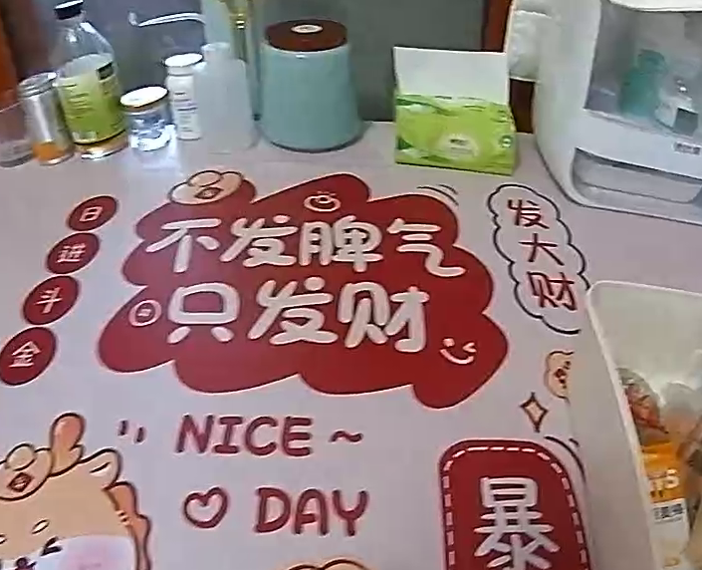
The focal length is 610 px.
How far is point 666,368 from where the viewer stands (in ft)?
1.44

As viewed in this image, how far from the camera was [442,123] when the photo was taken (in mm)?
636

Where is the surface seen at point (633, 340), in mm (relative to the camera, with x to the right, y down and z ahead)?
(212, 30, 424)

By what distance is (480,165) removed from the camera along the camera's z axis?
65.5 cm

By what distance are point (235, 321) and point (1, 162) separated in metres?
0.47

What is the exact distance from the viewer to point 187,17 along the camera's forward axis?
0.69m

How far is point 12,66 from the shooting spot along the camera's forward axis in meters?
0.69

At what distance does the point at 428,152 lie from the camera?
0.65 m

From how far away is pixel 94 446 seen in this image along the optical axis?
15.19 inches

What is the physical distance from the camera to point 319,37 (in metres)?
0.63

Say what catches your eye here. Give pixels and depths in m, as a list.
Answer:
- dragon cartoon [40,563]: 0.317 m
- printed tablecloth [239,463]: 0.380 m

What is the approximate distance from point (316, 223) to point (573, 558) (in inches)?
14.67

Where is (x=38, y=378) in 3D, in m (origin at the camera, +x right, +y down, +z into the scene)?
(-0.244, 0.064, 0.433)

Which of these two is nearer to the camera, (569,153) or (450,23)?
(569,153)

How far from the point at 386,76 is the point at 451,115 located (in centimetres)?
15.7

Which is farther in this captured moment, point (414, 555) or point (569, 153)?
point (569, 153)

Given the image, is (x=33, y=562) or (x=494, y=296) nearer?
(x=33, y=562)

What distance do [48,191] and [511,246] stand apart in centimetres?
50.4
